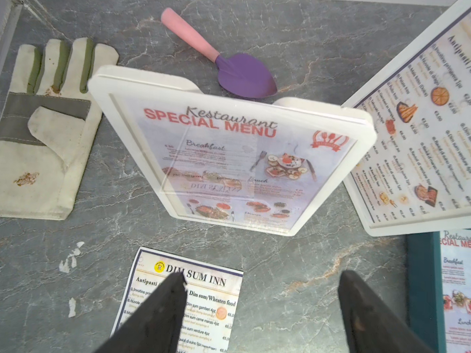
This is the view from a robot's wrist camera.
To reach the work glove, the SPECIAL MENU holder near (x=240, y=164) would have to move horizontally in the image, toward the left.
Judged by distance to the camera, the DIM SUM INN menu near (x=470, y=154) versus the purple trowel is closer.
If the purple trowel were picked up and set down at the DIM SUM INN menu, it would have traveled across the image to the right.
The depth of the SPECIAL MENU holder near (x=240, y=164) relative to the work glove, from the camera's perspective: closer.
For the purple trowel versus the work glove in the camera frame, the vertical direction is up.
